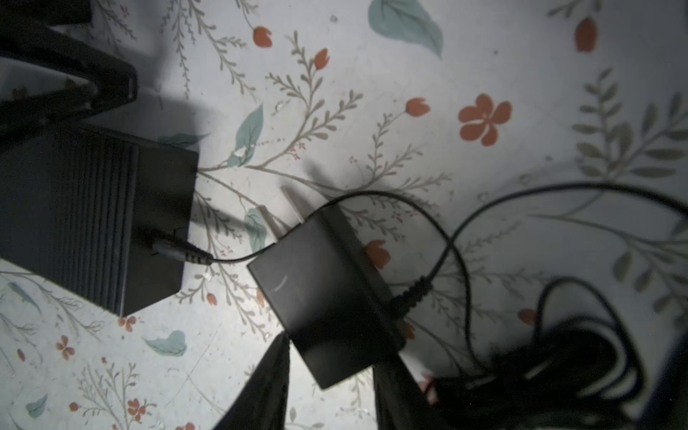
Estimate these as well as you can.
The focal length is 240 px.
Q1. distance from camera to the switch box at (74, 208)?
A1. 3.8 in

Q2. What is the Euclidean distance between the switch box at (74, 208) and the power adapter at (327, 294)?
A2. 4.2 in

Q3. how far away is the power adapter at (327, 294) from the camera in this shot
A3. 3.0 in

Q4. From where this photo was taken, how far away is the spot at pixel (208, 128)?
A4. 4.4 in

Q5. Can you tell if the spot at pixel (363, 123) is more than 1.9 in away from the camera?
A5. yes

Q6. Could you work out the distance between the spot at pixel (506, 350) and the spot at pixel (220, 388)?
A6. 5.2 in

